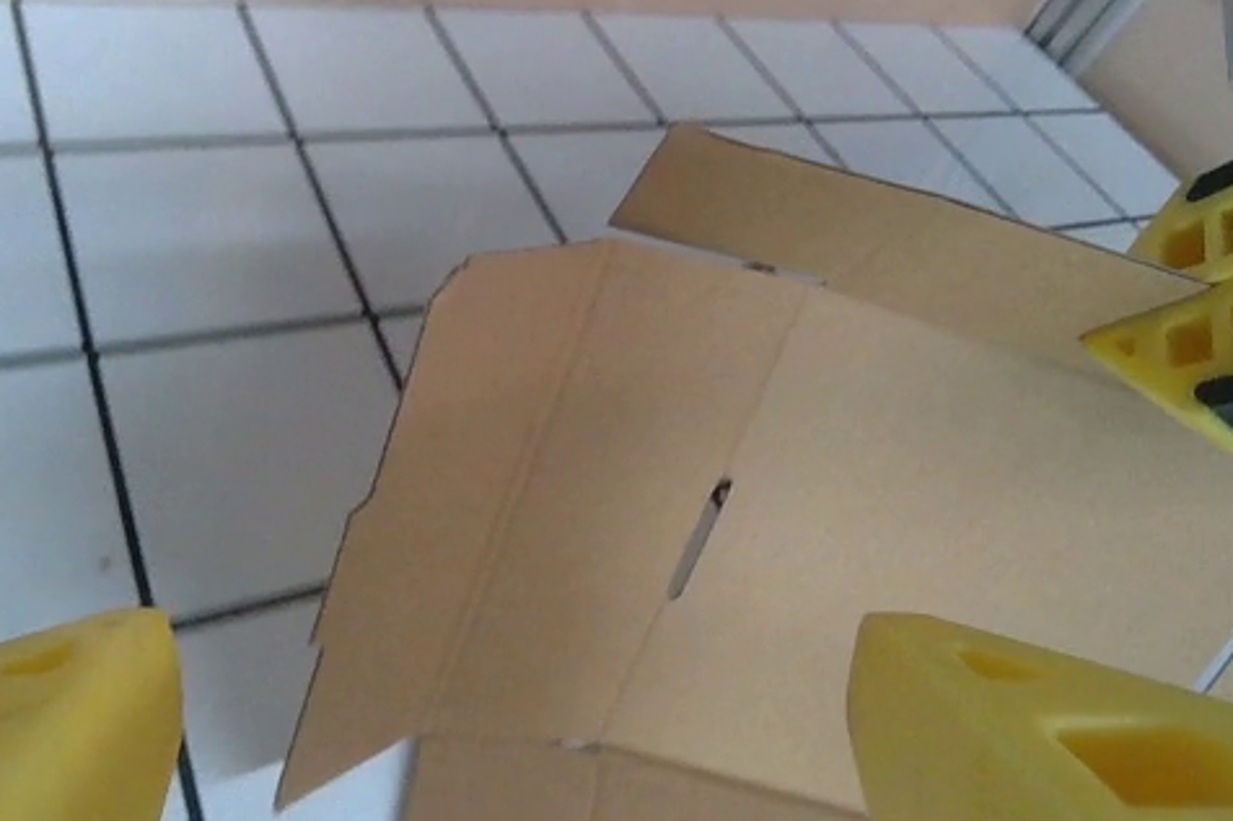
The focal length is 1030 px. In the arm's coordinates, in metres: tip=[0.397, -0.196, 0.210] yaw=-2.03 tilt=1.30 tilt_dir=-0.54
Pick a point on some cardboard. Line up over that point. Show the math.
Cardboard: pixel (633, 742)
Going straight down, the gripper lands: below the picture
Offset right in the picture ≈ 0.097 m
Offset up in the picture ≈ 0.083 m
Picture right, in the arm's axes = (cos(yaw), sin(yaw)) = (cos(-2.03), sin(-2.03)) = (-0.443, -0.896)
Picture up, in the arm's axes = (-sin(yaw), cos(yaw)) = (0.896, -0.443)
Move = offset right × picture right + offset up × picture up = 0.097 × (-0.443, -0.896) + 0.083 × (0.896, -0.443) = (0.031, -0.124) m
New position = tip + move = (0.397, -0.196) + (0.031, -0.124) = (0.428, -0.320) m
Distance to move = √(0.031² + (-0.124)²) = 0.128 m
Lined up already (within 0.02 m)? 0.128 ≥ 0.02, so no
